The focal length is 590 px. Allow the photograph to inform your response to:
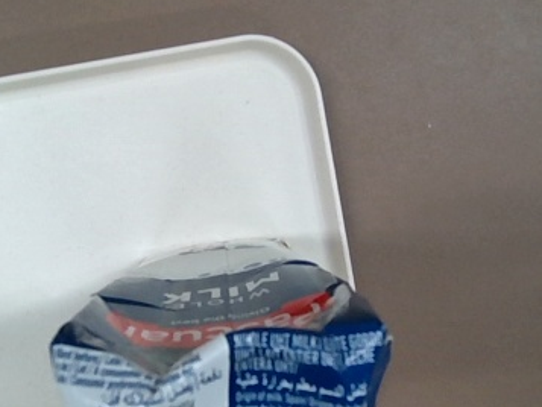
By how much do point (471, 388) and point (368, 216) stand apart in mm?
114

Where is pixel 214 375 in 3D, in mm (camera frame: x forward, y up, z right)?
(100, -30, -10)

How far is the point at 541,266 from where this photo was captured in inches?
12.76

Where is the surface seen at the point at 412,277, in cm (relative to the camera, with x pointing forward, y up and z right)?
(31.6, -4.0, 7.6)

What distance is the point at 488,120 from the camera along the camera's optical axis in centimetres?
31.9

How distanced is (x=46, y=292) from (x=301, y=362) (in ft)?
0.735

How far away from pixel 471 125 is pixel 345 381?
9.71 inches

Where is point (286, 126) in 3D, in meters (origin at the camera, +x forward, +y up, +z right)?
(0.301, 0.038, 0.008)

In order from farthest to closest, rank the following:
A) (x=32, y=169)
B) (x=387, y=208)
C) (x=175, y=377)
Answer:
(x=387, y=208) > (x=32, y=169) > (x=175, y=377)

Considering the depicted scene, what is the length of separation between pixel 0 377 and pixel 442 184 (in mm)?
250

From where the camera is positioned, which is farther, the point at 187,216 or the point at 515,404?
the point at 515,404

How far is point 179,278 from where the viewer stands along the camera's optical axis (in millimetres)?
195

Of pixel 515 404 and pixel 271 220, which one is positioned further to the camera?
pixel 515 404

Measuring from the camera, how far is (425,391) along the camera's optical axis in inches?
12.54

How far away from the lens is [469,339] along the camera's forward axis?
32.1cm

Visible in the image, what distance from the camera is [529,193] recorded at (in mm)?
322

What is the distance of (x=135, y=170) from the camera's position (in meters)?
0.294

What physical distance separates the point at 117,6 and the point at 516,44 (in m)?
0.209

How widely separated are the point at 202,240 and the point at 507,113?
17.7cm

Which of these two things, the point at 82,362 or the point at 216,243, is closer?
the point at 82,362

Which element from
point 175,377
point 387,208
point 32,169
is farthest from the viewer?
point 387,208

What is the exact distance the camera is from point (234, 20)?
30.3cm

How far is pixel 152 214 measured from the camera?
295 millimetres
